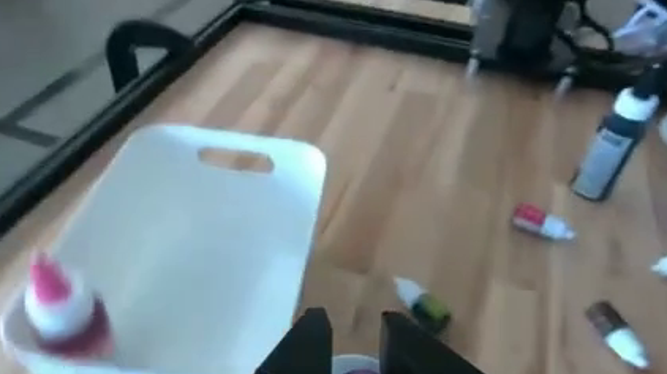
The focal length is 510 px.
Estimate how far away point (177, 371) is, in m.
0.321
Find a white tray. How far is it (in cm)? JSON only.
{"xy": [185, 237], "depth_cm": 35.5}
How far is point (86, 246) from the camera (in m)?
0.291
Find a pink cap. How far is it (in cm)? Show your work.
Pixel: (52, 287)
Edges: (40, 253), (56, 301)
Size in pixels = sqrt((56 - 40)^2 + (301 - 253)^2) = 51 px
Actual size: about 2.3 cm
Depth = focal length * actual size / size in pixels = 510 * 2.3 / 51 = 23.0 cm
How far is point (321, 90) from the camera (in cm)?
57.1
